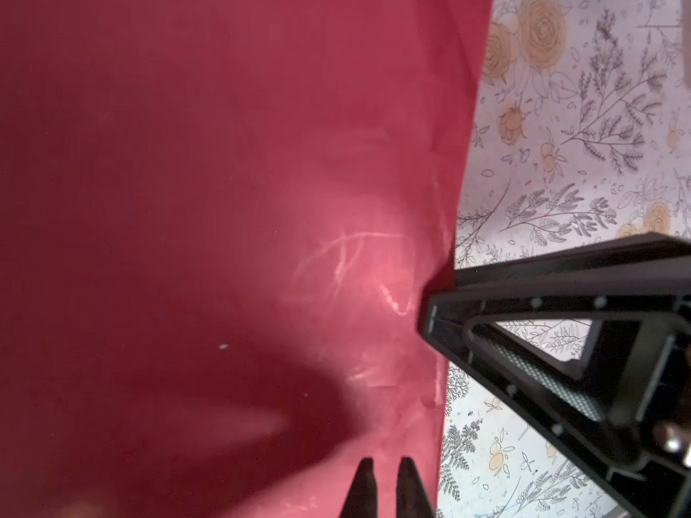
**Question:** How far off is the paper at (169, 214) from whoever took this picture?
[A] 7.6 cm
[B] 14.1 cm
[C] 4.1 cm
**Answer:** A

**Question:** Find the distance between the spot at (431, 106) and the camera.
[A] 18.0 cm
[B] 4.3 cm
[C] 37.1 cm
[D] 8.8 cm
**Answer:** D

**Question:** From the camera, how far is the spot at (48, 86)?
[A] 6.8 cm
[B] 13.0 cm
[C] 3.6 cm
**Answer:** A

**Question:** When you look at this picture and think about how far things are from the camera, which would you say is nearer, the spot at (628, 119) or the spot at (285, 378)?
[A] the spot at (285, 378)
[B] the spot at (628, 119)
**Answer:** A

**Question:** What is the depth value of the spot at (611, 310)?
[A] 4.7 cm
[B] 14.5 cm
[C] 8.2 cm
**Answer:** C

